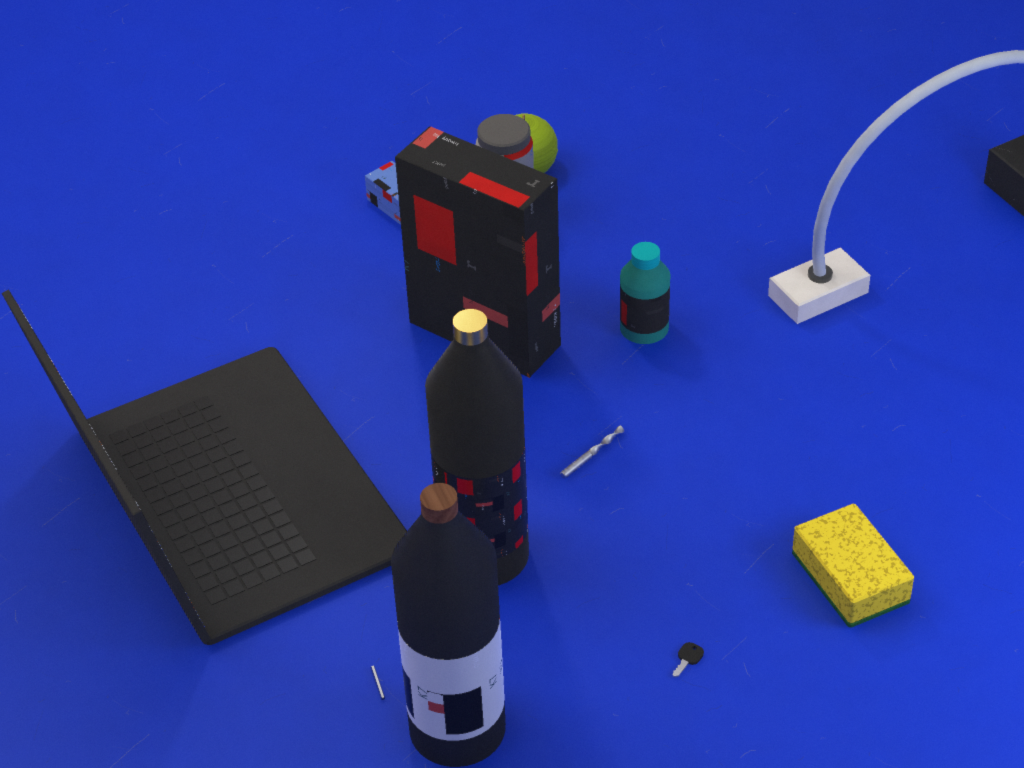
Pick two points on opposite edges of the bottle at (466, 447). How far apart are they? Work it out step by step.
Actual span ≈ 8.6 cm
Endpoints: (430, 449), (524, 445)
Span in pixels = √((524 - 430)² + (449 - 445)²) = 94 px
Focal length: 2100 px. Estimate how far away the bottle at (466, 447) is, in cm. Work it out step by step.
Depth = focal length × actual span / span in pixels = 2100 × 8.6 / 94 = 192.1 cm
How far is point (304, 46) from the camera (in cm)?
267.0
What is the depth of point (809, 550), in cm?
200.4
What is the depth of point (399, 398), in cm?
221.5
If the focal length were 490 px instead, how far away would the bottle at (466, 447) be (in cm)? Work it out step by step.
Depth = focal length × actual span / span in pixels = 490 × 8.6 / 94 = 44.8 cm
